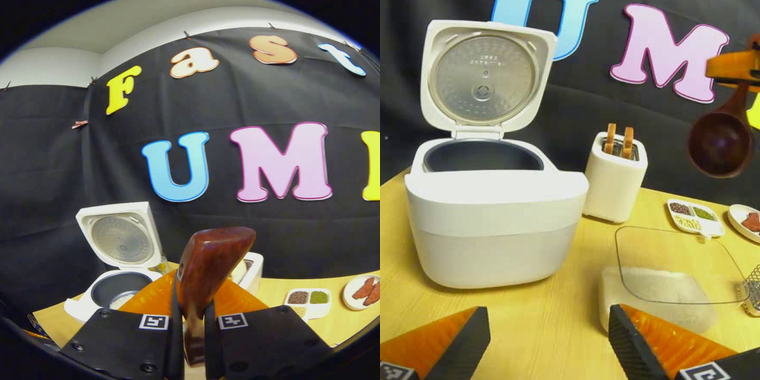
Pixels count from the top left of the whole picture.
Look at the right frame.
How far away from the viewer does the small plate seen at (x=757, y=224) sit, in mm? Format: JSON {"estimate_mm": 637}
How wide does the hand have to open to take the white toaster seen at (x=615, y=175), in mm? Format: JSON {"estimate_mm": 119}
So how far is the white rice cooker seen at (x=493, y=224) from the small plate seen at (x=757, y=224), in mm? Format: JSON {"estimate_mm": 768}
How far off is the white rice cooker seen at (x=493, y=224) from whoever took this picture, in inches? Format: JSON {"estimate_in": 11.4}
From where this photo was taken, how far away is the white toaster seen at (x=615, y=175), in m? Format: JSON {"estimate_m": 0.532}
